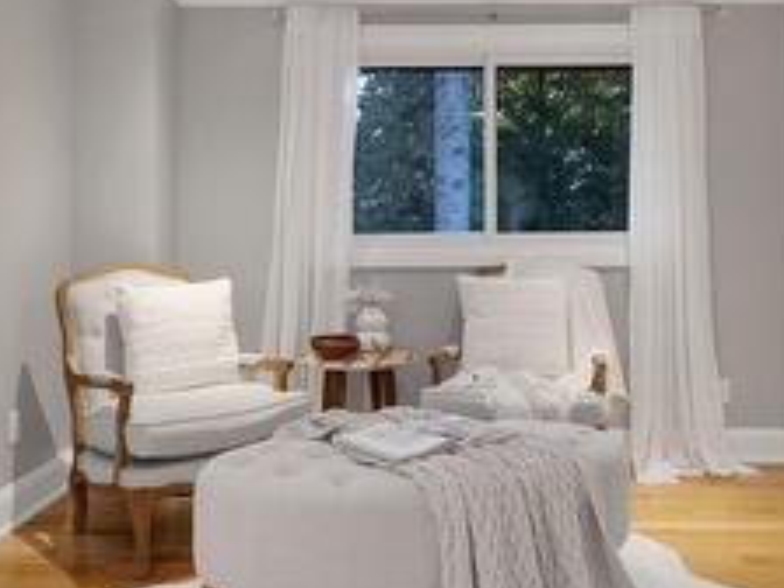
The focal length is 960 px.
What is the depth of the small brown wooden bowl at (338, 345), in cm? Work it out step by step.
Edges: (310, 347), (360, 345)
Actual span ≈ 22.9 cm
Span in pixels = √((360 − 310)² + (347 − 345)²) = 50 px
Distance from the camera = focal length × actual span ÷ span in pixels = 960 × 22.9 ÷ 50 = 439.7 cm
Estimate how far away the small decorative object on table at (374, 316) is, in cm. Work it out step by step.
Edges: (367, 287), (373, 353)
Actual span ≈ 31.2 cm
Span in pixels = √((373 − 367)² + (353 − 287)²) = 66 px
Distance from the camera = focal length × actual span ÷ span in pixels = 960 × 31.2 ÷ 66 = 453.8 cm
